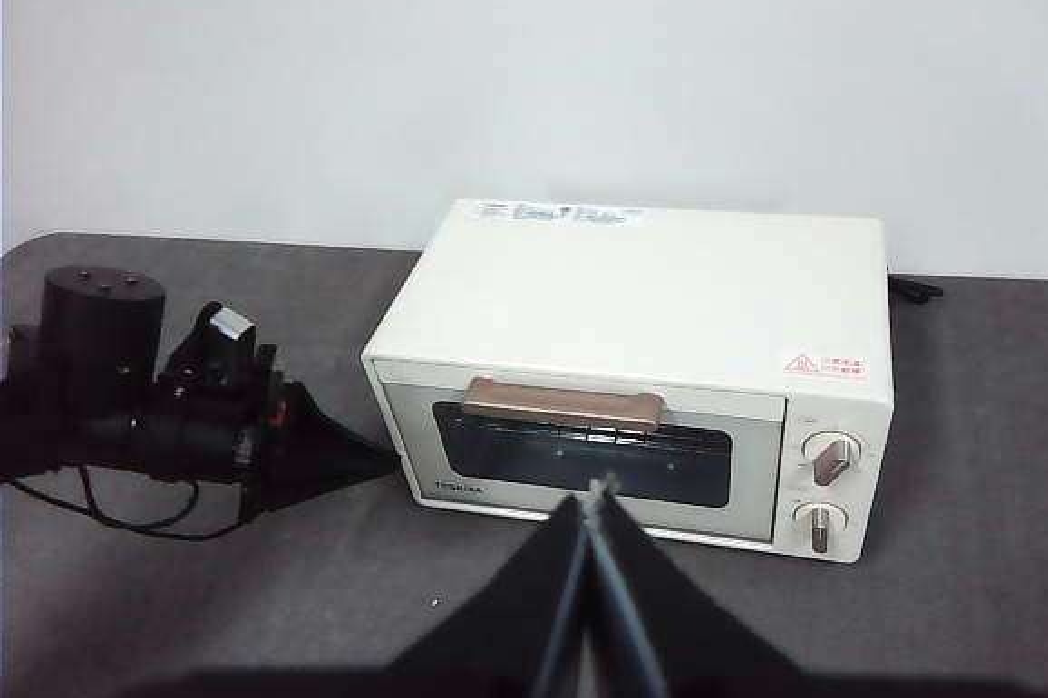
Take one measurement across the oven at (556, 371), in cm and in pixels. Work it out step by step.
Physical size ≈ 35.3 cm
Edge pixels: (363, 358), (893, 394)
Apparent size = √((893 − 363)² + (394 − 358)²) = 531 px
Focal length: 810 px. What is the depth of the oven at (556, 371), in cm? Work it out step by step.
Depth = focal length × physical size / apparent size = 810 × 35.3 / 531 = 53.8 cm
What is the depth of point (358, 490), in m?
0.736
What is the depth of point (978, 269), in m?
0.898
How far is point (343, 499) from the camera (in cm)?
73.0
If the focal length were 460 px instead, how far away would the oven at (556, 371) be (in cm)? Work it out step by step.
Depth = focal length × physical size / apparent size = 460 × 35.3 / 531 = 30.6 cm
